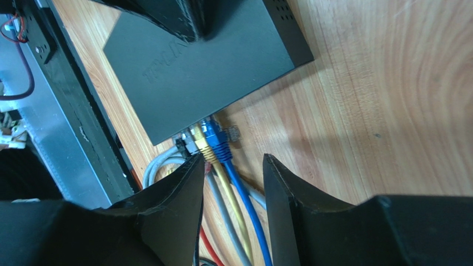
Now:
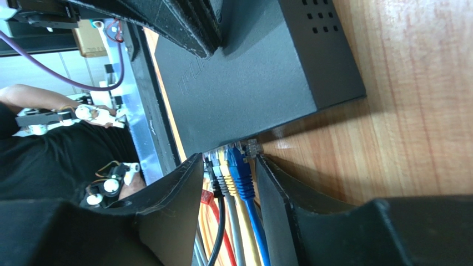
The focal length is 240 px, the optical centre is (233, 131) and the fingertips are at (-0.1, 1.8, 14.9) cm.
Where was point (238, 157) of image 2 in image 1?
[214, 127]
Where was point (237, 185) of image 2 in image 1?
[217, 151]
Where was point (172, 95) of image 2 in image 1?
[133, 86]
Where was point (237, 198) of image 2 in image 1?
[216, 162]
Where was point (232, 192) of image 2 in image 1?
[211, 160]
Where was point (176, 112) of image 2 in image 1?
[138, 103]
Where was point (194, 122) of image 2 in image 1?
[165, 106]
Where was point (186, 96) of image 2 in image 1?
[154, 83]
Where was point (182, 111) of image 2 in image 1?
[147, 100]
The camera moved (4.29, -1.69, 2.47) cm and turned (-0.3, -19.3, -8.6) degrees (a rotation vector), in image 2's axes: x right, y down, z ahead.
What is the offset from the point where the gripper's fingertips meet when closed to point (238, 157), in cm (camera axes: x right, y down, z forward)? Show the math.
Match in image 1: (214, 127)
Lens distortion: small
Corrected for the turn = (214, 127) rotated by (0.3, 19.3, 8.6) degrees = (297, 129)
Shift in x = 297 - 238 = 59 px
Pixels from centre = 297 - 233 = 64 px
Depth = (focal length × move right - pixels from centre × move ahead) / shift = (240 × 4.29 - 64 × 2.47) / 59 = (1029.6 - 158.08) / 59 = 871.52 / 59 = 14.8 cm
Right of the camera = (x - centre x) × depth / focal length = (238 - 233) × 14.8 / 240 = 0.3 cm
Down from the camera = (y - centre y) × depth / focal length = (157 - 131) × 14.8 / 240 = 1.6 cm
Offset = (right, down, depth) - fingertips = (0.3, 1.6, 14.8) - (-0.1, 1.8, 14.9) = (0.4, -0.2, -0.1) cm
Would closing now pinch that exact spot? yes
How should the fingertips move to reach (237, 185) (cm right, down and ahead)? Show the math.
Match in image 1: (217, 151)
Lens distortion: small
Corrected for the turn = (217, 151) rotated by (0.3, 19.3, 8.6) degrees = (296, 154)
Shift in x = 296 - 237 = 59 px
Pixels from centre = 296 - 233 = 63 px
Depth = (focal length × move right - pixels from centre × move ahead) / shift = (240 × 4.29 - 63 × 2.47) / 59 = (1029.6 - 155.61) / 59 = 873.99 / 59 = 14.8 cm
Right of the camera = (x - centre x) × depth / focal length = (237 - 233) × 14.8 / 240 = 0.2 cm
Down from the camera = (y - centre y) × depth / focal length = (185 - 131) × 14.8 / 240 = 3.3 cm
Offset = (right, down, depth) - fingertips = (0.2, 3.3, 14.8) - (-0.1, 1.8, 14.9) = (0.3, 1.5, -0.1) cm
Would closing now pinch that exact spot? yes
